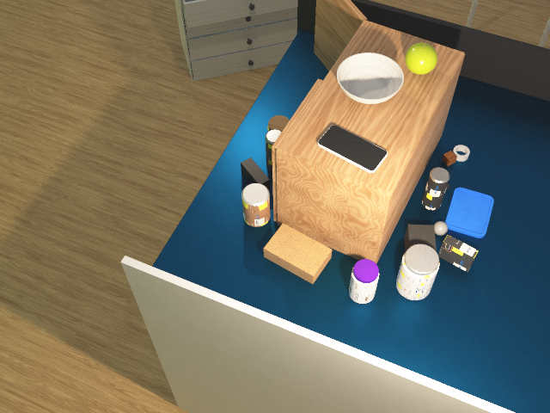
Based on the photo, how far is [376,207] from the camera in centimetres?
158.2

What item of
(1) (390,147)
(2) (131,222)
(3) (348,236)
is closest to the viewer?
(1) (390,147)

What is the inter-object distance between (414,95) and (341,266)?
1.568ft

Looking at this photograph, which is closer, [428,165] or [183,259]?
[183,259]

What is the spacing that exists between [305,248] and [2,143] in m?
2.082

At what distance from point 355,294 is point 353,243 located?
0.444 ft

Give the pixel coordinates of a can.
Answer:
[256,205]

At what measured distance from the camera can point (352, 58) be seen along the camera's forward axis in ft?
5.603

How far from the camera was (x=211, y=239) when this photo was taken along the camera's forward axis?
1.842 m

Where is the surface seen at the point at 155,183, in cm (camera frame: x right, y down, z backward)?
(-55.0, -10.4, -311.5)

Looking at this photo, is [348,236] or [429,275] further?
[348,236]

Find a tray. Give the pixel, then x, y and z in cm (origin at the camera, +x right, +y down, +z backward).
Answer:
(469, 212), at (53.8, 1.8, -187.7)

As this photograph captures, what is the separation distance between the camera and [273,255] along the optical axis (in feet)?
5.808

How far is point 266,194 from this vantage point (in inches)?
70.50

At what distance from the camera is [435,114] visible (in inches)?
66.38

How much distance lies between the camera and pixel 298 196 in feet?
5.601

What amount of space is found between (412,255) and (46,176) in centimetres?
206.4

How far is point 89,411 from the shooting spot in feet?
8.267

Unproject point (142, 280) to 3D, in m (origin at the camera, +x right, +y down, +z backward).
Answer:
(-0.327, 0.183, -1.671)
